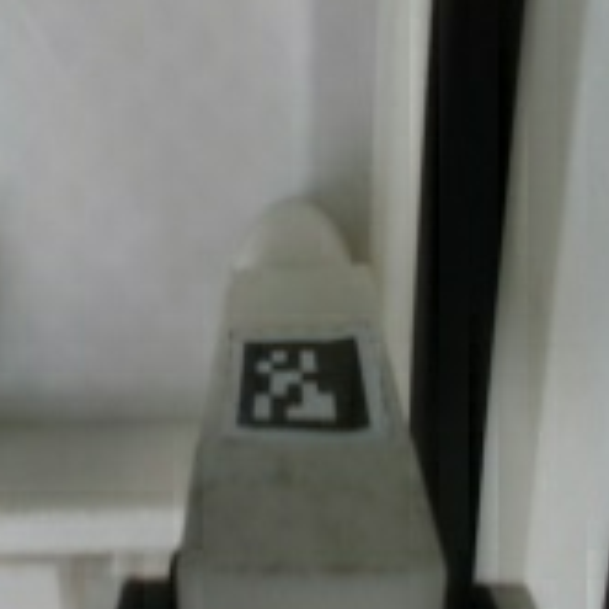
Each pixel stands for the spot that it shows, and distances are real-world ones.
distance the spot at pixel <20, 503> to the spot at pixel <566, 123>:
13.1 centimeters
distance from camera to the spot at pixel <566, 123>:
12.4 centimeters
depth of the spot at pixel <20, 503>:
13.6 centimeters
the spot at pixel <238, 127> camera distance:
14.7 centimeters
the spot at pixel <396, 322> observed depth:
13.6 centimeters
